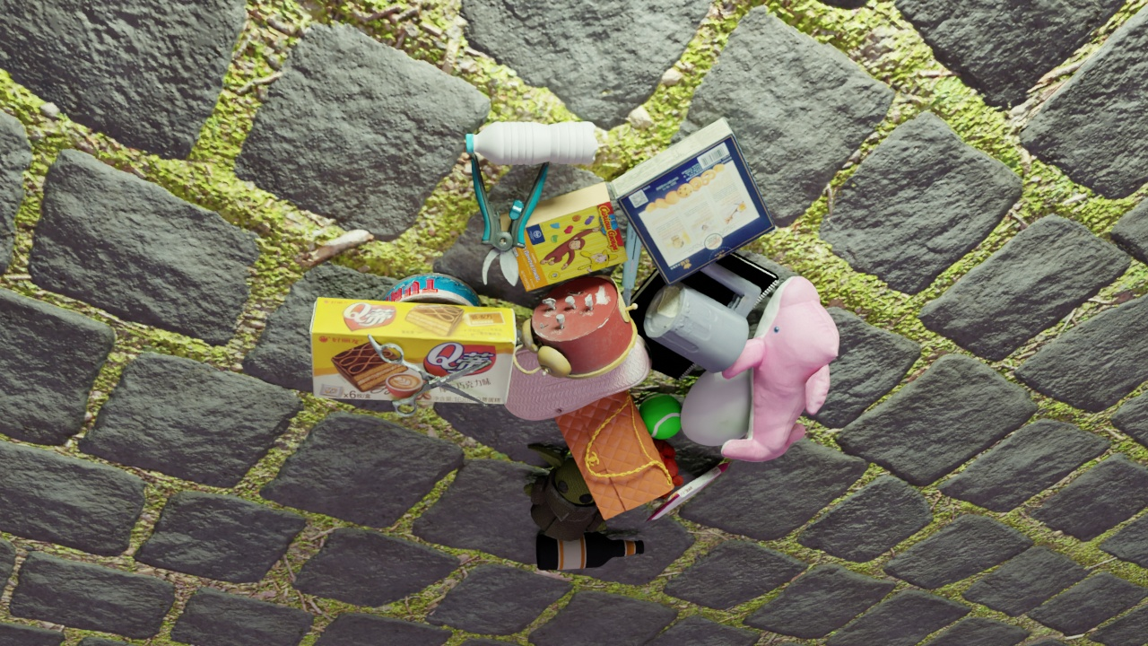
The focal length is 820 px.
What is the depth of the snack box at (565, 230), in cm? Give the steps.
Edges: (517, 253), (618, 223)
True span: about 12.2 cm
Span in pixels = sqrt((618 - 517)^2 + (253 - 223)^2) = 105 px
Distance = focal length * true span / span in pixels = 820 * 12.2 / 105 = 95.3 cm
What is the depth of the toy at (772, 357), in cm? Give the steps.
Edges: (824, 307), (727, 458)
True span: about 23.4 cm
Span in pixels = sqrt((824 - 727)^2 + (458 - 307)^2) = 179 px
Distance = focal length * true span / span in pixels = 820 * 23.4 / 179 = 107.2 cm
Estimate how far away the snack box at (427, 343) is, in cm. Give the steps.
Edges: (311, 350), (512, 363)
True span: about 23.8 cm
Span in pixels = sqrt((512 - 311)^2 + (363 - 350)^2) = 201 px
Distance = focal length * true span / span in pixels = 820 * 23.8 / 201 = 97.1 cm
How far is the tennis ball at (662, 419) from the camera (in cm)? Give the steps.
Edges: (660, 393), (660, 440)
True span: about 6.6 cm
Span in pixels = 440 - 393 = 47 px
Distance = focal length * true span / span in pixels = 820 * 6.6 / 47 = 115.1 cm
